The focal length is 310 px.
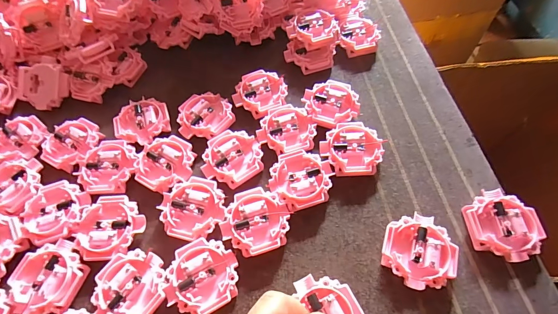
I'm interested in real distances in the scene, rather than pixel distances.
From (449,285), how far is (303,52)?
258 millimetres

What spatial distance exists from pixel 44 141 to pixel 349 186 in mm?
297

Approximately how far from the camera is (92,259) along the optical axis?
24.7 centimetres

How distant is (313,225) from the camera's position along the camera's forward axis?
0.261m

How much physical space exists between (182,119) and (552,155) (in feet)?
2.461

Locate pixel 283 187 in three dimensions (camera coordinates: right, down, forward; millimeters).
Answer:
(4, 27, 270)

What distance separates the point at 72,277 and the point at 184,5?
0.968 feet

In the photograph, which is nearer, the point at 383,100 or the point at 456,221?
the point at 456,221

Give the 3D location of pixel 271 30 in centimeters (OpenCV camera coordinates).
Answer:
(-0.9, -14.8, 36.5)

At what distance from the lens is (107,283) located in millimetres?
231

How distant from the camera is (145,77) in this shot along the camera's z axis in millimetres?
360

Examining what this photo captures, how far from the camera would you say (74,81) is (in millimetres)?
336

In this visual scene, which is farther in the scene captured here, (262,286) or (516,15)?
(516,15)

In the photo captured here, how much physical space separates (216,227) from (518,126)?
30.38 inches

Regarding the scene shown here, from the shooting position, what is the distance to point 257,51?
37.3 centimetres

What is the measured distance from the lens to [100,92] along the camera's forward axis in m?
0.329

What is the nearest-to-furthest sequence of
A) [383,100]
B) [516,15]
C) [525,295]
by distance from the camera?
[525,295], [383,100], [516,15]

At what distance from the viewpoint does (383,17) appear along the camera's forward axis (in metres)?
0.384

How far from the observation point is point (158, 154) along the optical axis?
0.285m

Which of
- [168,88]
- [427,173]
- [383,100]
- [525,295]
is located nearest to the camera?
[525,295]

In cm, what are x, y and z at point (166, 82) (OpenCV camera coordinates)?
(-13.0, -8.6, 36.2)

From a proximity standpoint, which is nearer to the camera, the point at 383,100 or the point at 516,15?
the point at 383,100

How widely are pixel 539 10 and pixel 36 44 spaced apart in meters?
1.539
